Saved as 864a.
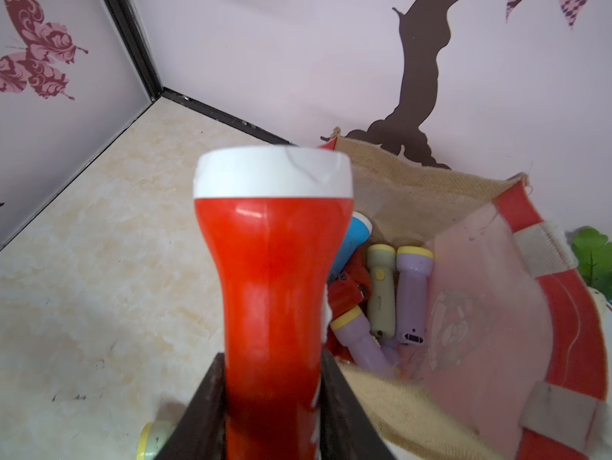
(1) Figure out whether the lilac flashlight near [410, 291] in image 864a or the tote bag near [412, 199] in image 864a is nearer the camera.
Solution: The tote bag.
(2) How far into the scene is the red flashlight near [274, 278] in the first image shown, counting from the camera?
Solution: 6.8 centimeters.
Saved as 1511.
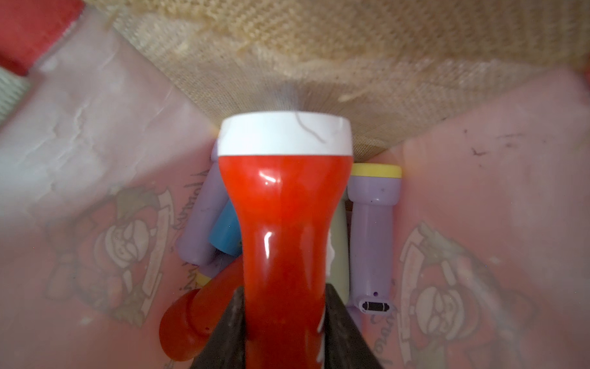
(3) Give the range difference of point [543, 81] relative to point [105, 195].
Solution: -4.7 centimeters.
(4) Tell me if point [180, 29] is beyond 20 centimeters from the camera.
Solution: Nope.
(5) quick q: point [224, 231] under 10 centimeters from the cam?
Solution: Nope.
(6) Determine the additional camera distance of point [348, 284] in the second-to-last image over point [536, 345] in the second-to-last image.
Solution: 10.5 centimeters.
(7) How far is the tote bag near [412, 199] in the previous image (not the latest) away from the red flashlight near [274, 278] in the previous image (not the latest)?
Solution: 28.1 centimeters.
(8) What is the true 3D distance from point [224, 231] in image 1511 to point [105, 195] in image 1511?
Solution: 8.8 centimeters.
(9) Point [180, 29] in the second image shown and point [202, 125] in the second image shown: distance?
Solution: 11.8 centimeters.
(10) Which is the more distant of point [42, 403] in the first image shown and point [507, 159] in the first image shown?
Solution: Point [507, 159] in the first image shown.
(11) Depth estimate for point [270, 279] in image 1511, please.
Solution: 6.8 centimeters.
